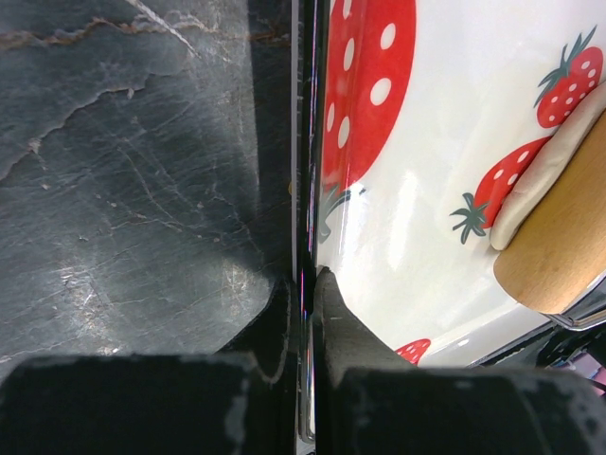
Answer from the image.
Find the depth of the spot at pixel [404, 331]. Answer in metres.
0.232

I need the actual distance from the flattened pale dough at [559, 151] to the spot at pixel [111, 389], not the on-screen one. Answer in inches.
7.5

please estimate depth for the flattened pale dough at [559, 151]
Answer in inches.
6.7

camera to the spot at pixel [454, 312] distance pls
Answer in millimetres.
249

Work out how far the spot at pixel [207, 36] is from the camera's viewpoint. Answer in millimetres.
88

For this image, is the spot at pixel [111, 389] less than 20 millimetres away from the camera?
No

